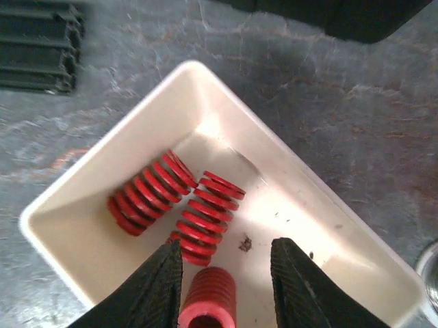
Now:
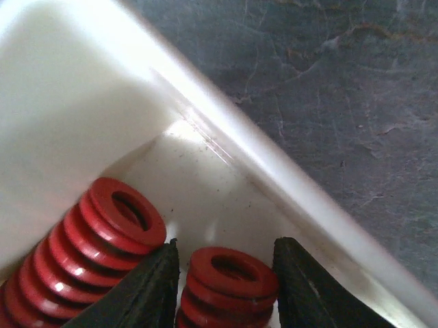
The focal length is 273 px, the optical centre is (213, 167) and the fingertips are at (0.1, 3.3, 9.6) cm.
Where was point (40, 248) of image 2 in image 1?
[139, 177]
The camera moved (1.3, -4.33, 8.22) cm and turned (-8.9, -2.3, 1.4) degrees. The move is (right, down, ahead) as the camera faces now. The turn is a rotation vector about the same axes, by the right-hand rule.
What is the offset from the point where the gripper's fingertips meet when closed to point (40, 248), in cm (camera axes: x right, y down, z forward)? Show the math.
Match in image 1: (139, 177)
Lens distortion: small
With the camera's turn undone = (139, 177) rotated by (8.9, 2.3, -1.4) degrees = (150, 136)
Parallax in y = 136 - 248 = -112 px
Pixels from centre = 136 - 167 = -31 px
Depth = (focal length * move down - pixels from centre * move ahead) / parallax = (273 * (-4.33) - (-31) * 8.22) / (-112) = (-1182.09 - (-254.82)) / (-112) = -927.27 / (-112) = 8.3 cm
Right of the camera = (x - centre x) * depth / focal length = (40 - 213) * 8.3 / 273 = -5.3 cm
Down from the camera = (y - centre y) * depth / focal length = (248 - 167) * 8.3 / 273 = 2.5 cm
Offset = (right, down, depth) - fingertips = (-5.3, 2.5, 8.3) - (0.1, 3.3, 9.6) = (-5.4, -0.8, -1.3) cm
Between the fingers? no
